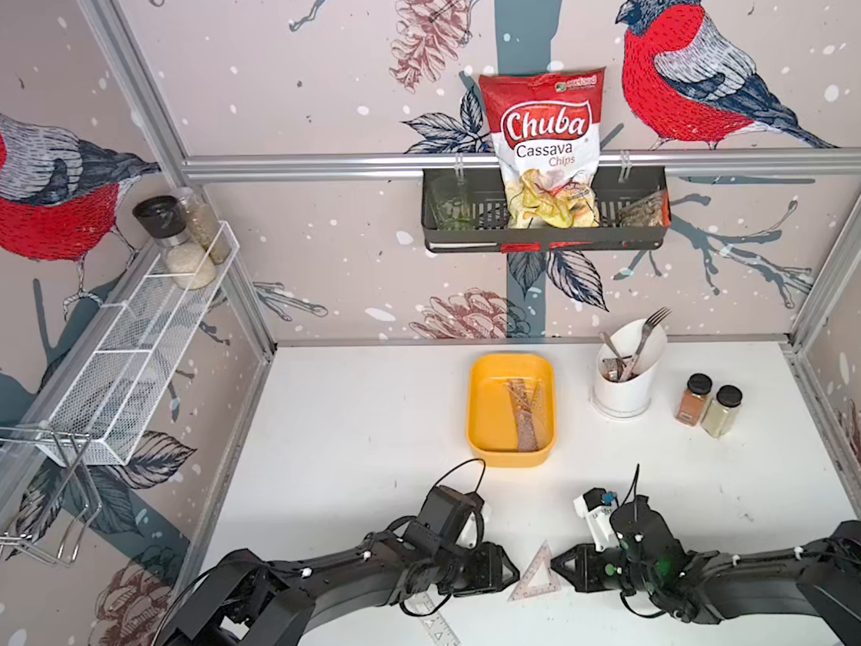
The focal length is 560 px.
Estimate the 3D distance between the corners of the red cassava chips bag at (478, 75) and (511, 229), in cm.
22.2
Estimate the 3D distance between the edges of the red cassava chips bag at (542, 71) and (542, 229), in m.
0.220
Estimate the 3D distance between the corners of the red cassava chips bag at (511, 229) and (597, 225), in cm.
13.8
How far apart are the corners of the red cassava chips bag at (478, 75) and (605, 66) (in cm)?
18.4
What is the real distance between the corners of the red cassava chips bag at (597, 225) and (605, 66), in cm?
22.3
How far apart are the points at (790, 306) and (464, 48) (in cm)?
85.7
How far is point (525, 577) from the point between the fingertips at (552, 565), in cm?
4.9
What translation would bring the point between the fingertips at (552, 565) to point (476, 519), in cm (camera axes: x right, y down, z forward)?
-11.3, -10.8, -14.9
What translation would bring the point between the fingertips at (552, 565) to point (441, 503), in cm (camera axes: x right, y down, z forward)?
-15.8, -13.2, -16.1
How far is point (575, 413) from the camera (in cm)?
109.7
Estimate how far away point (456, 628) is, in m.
0.842
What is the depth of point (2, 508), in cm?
58.9
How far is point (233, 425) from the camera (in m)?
1.149
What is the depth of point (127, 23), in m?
0.792
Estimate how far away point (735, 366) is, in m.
1.195
